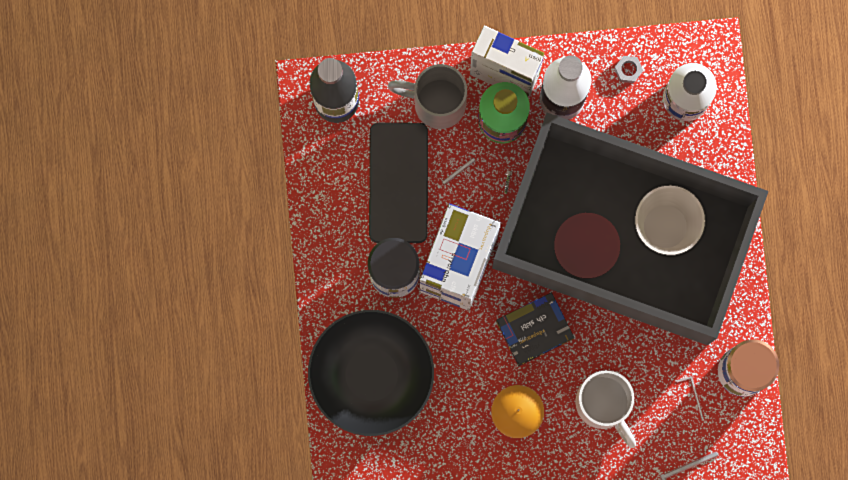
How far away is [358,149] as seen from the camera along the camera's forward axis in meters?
3.586

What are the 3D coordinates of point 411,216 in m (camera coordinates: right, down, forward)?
(-0.016, -0.031, 3.568)

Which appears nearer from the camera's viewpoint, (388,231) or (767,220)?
(388,231)

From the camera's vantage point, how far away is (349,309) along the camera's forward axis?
11.687ft

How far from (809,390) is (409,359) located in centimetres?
112.0

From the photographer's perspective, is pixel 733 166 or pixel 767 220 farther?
pixel 767 220

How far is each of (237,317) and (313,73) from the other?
1.088 meters

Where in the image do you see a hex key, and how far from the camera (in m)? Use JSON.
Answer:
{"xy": [688, 466], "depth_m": 3.532}

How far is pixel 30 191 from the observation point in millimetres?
4493

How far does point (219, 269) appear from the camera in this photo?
447.7 cm

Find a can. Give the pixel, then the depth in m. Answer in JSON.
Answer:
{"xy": [748, 367], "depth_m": 3.430}

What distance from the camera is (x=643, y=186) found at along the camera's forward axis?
11.733 feet

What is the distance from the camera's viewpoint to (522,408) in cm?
348.4

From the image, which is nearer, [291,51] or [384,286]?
[384,286]

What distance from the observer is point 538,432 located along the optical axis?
3543mm

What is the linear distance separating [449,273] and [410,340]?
0.557 ft

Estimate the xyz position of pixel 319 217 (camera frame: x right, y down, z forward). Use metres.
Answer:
(-0.138, -0.030, 3.576)

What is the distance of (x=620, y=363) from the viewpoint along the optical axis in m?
3.553

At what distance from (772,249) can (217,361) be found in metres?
0.932
